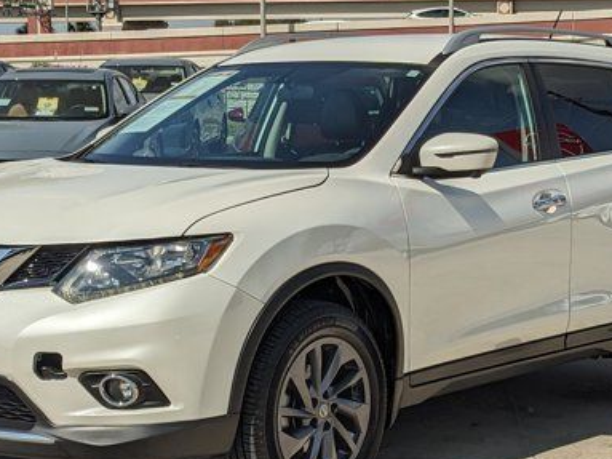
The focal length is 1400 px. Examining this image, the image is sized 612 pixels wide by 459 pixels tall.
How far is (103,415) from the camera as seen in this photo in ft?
14.6

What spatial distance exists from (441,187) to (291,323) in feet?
3.12

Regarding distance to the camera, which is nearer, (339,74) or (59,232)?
(59,232)

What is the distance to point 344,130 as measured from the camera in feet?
17.8

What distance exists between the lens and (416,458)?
572 cm

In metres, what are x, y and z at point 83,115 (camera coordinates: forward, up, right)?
(14.18, 1.14, -2.24)

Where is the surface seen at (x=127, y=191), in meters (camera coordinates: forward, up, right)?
(4.86, 0.13, -0.62)

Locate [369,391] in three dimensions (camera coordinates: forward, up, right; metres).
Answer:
(5.04, -0.58, 0.23)

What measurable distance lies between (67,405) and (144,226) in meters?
0.62

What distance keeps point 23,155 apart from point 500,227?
816 centimetres

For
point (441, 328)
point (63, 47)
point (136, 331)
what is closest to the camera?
point (136, 331)

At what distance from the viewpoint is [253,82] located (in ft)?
19.7

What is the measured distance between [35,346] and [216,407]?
61 centimetres

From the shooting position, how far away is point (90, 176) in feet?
17.2

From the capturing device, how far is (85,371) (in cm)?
442

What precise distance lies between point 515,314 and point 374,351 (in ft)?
2.84

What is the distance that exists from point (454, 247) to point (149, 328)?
4.67 ft

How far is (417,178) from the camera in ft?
17.3

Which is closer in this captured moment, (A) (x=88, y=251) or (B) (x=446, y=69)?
(A) (x=88, y=251)

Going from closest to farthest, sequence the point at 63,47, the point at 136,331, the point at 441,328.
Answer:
the point at 136,331 < the point at 441,328 < the point at 63,47

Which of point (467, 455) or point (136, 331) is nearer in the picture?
point (136, 331)

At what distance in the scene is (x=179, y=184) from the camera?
194 inches

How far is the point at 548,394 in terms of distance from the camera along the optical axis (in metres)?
6.91
